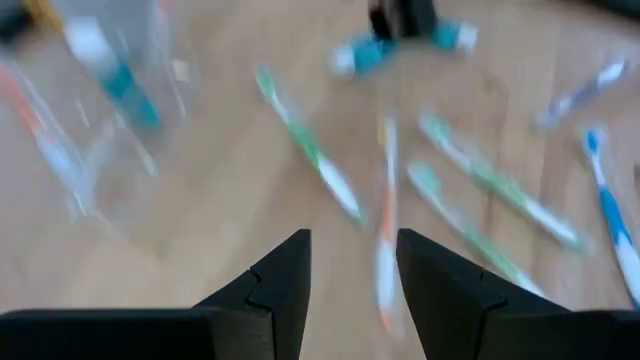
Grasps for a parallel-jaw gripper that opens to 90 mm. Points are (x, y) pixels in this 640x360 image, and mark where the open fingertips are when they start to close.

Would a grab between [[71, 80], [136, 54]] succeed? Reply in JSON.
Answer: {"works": true}

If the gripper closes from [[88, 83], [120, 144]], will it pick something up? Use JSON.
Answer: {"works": false, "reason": "finger_hits_object"}

